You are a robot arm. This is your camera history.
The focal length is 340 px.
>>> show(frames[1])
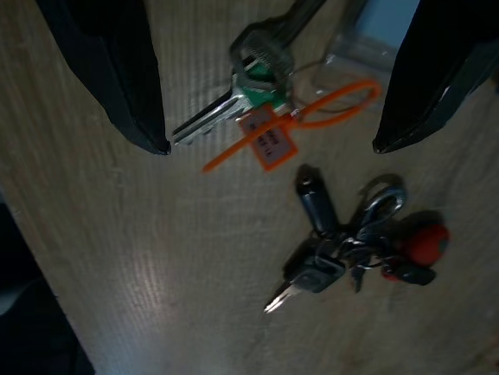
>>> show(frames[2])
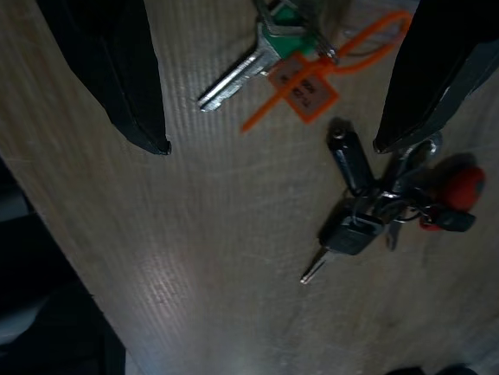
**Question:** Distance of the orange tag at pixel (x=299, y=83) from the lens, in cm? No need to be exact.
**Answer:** 13 centimeters.

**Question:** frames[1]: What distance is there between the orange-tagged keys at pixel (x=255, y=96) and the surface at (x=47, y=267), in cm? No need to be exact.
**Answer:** 15 centimeters.

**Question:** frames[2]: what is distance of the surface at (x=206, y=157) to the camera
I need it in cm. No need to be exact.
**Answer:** 16 centimeters.

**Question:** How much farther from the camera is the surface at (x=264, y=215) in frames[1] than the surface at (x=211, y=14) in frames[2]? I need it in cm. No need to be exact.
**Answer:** 7 centimeters.

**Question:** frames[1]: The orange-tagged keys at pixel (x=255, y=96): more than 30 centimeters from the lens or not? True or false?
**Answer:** False.

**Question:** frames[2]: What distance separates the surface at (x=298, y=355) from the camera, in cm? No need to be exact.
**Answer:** 35 centimeters.

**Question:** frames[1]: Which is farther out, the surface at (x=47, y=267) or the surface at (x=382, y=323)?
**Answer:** The surface at (x=382, y=323).

